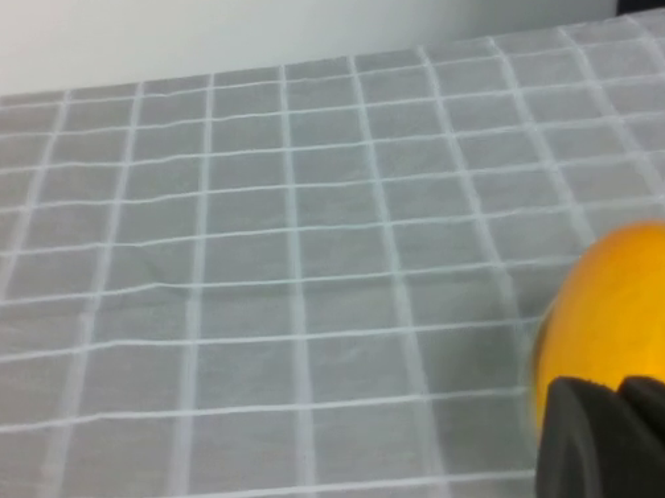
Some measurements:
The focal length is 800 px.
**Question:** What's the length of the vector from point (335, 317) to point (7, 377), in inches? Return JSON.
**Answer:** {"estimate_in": 5.7}

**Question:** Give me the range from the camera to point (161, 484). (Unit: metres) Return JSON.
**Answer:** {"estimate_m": 0.293}

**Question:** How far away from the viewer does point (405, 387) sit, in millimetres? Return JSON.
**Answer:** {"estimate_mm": 319}

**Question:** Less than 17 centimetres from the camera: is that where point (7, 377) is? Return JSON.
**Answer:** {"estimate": false}

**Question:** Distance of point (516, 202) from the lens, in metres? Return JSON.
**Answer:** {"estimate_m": 0.401}

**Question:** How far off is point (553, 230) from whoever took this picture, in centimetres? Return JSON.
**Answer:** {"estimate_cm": 38.3}

